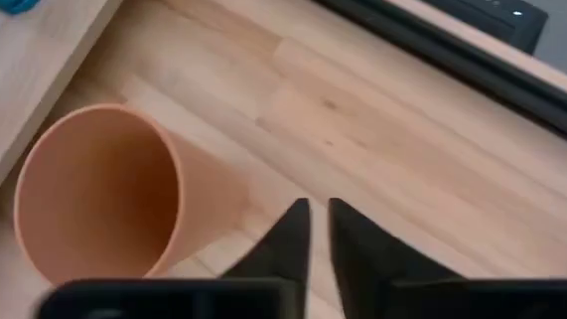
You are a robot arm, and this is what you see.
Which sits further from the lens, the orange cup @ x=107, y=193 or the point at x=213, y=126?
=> The point at x=213, y=126, it's more distant.
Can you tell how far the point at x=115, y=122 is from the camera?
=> About 16.5 cm.
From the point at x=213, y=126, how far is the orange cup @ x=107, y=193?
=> My estimate is 10.5 cm.
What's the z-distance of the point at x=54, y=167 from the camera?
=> The depth is 16.0 cm.
